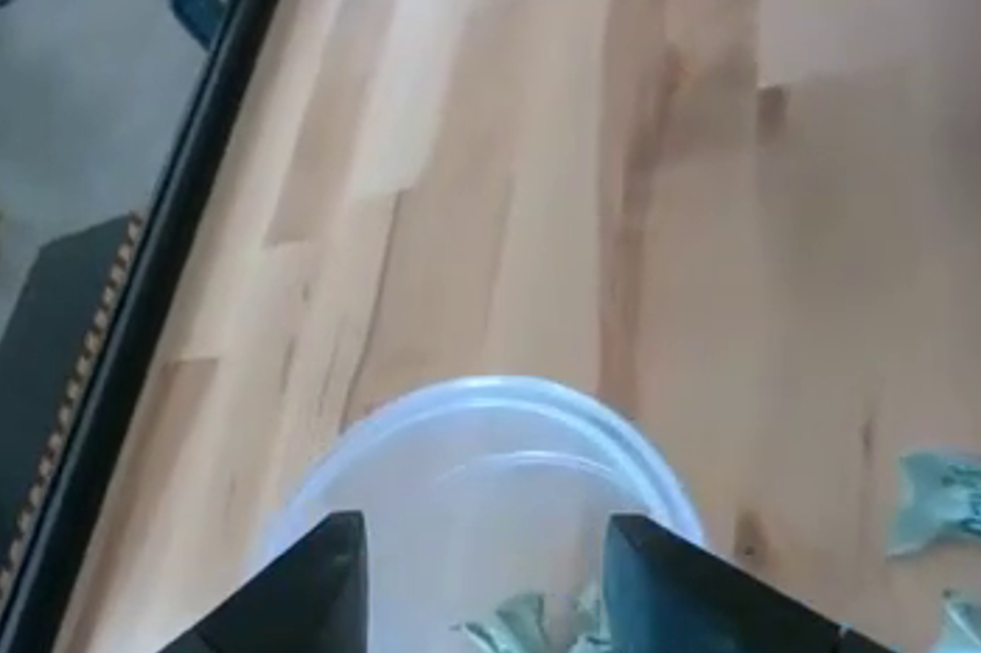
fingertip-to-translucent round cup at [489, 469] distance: 9.6 cm
